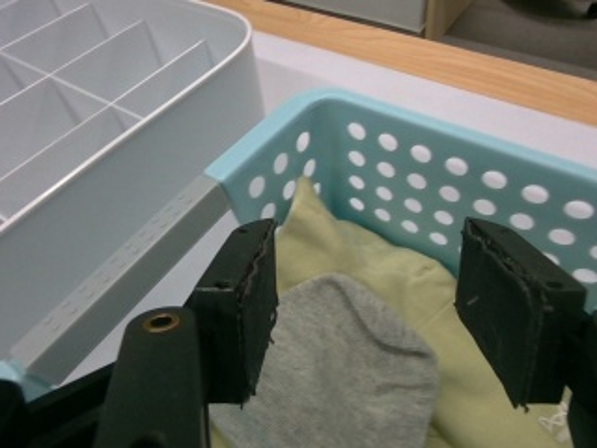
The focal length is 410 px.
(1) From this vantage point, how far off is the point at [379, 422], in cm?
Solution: 14.0
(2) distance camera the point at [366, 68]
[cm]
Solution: 32.3
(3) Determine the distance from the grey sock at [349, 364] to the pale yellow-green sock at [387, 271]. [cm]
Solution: 4.4
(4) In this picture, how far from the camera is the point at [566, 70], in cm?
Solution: 122.1
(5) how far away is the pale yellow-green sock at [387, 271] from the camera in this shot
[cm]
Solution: 17.5
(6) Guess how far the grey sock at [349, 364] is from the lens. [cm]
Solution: 15.1
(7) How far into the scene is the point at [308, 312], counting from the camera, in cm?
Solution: 16.5
